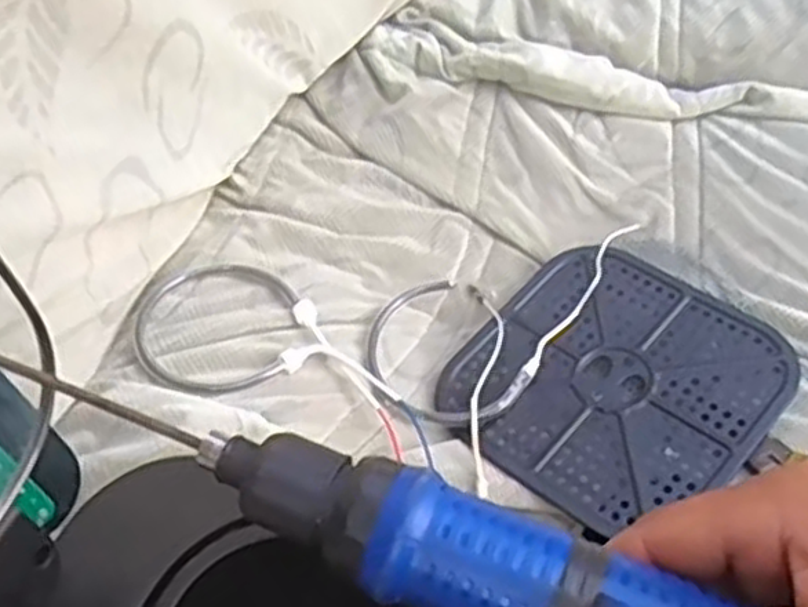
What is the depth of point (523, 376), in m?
0.694
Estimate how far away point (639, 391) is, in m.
0.663
